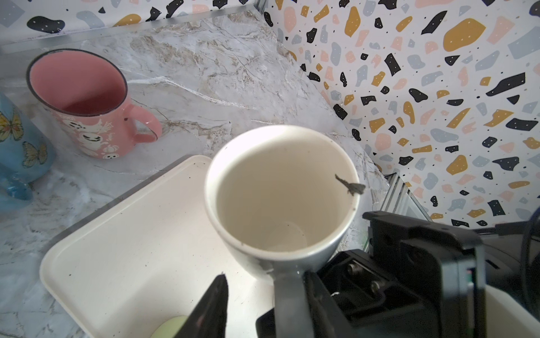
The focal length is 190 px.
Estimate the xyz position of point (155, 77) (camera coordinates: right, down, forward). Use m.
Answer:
(-0.229, -0.192, 0.388)

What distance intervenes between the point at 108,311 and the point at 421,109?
81.2 centimetres

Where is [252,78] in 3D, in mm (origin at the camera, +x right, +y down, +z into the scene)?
(-39, -249, 508)

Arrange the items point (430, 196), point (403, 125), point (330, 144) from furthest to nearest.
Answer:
point (430, 196) > point (403, 125) > point (330, 144)

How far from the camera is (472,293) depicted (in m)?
0.086

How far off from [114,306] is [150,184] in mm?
163

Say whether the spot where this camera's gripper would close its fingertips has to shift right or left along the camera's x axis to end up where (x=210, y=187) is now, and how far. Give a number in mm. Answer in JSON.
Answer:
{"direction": "left", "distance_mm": 29}

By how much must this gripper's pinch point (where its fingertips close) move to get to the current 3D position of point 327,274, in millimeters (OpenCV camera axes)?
(41, 9, 31)

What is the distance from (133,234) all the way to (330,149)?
1.037 feet

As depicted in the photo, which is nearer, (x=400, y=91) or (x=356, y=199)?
(x=356, y=199)

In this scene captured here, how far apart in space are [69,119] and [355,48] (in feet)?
2.221

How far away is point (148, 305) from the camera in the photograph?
0.274m

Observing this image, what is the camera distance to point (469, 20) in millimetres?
423

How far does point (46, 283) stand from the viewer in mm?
230

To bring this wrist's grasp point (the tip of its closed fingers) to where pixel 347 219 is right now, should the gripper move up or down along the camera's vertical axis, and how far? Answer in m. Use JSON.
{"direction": "up", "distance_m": 0.034}

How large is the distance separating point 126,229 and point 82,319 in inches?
4.26

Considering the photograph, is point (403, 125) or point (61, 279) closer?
point (61, 279)

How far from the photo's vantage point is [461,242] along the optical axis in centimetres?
8.5

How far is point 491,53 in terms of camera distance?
427 mm

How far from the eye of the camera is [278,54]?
0.589 meters

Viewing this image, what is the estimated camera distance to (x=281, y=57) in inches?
23.28

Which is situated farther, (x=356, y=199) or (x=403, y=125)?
(x=403, y=125)

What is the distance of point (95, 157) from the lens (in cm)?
29.3

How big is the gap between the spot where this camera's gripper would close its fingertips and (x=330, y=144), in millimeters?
81

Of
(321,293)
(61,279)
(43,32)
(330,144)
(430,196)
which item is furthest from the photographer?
(430,196)

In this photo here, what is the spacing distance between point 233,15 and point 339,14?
12.18 inches

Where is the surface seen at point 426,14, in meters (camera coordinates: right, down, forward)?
(0.383, -0.365, 0.455)
